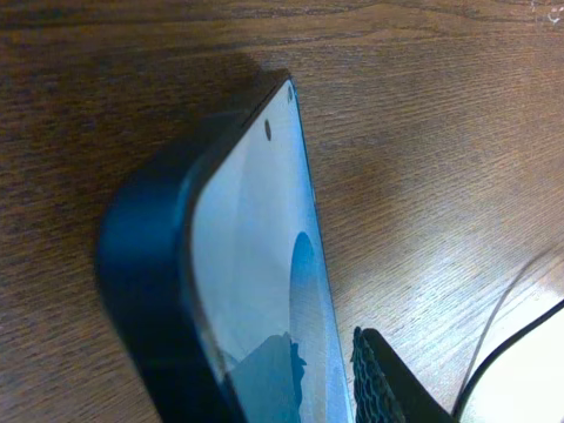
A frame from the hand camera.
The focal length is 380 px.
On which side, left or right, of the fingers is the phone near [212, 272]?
left
